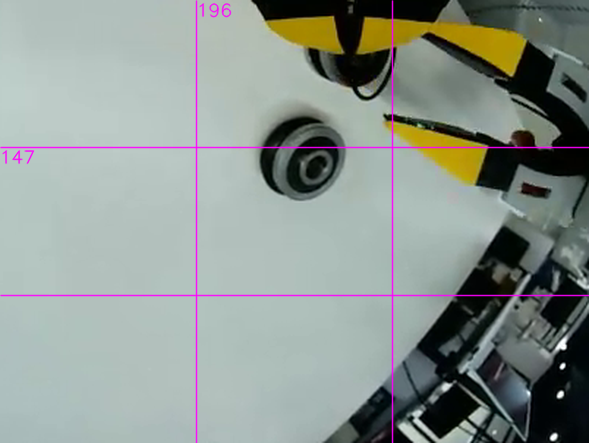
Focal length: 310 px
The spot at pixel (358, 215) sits 228 mm from the camera.
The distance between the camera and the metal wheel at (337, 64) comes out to 125 mm.
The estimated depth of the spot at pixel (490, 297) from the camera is 3129 mm.
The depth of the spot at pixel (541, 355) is 3724 mm.
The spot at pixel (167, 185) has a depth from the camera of 139 mm.
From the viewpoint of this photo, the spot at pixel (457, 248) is 403 mm away.
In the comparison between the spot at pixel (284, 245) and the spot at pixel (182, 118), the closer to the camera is the spot at pixel (182, 118).
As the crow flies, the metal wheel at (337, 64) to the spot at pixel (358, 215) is 126 mm.
